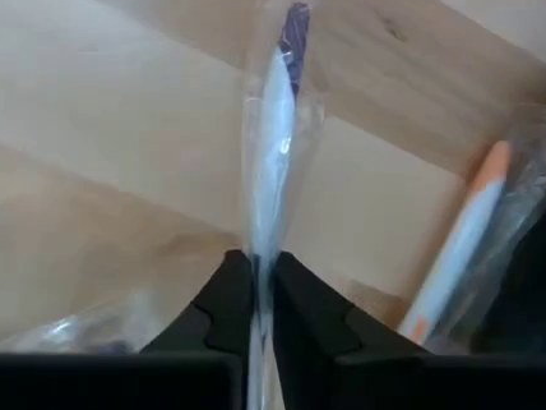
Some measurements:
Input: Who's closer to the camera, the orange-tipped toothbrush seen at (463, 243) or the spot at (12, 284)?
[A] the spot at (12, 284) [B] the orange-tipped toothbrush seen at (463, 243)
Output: A
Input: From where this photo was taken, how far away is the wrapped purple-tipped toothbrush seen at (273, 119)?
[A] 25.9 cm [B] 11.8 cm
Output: B
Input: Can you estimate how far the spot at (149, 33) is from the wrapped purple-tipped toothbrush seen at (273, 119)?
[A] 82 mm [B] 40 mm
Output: B
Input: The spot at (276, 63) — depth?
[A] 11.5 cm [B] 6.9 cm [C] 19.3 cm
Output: A
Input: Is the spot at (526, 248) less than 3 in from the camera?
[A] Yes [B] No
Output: B
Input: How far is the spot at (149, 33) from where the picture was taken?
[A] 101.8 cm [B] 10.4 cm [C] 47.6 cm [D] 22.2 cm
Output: B
